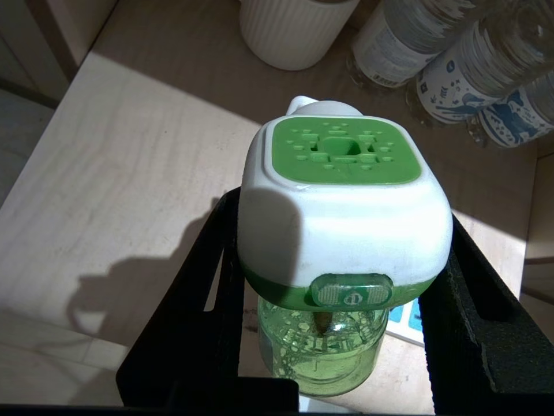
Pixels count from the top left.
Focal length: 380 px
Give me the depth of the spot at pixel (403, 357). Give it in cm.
32.5
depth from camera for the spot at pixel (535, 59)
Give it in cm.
27.7
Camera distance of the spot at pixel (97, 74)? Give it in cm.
31.9
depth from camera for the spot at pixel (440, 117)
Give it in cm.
35.8
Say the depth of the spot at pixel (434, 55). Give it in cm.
31.4
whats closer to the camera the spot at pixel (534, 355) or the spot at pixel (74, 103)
spot at pixel (534, 355)
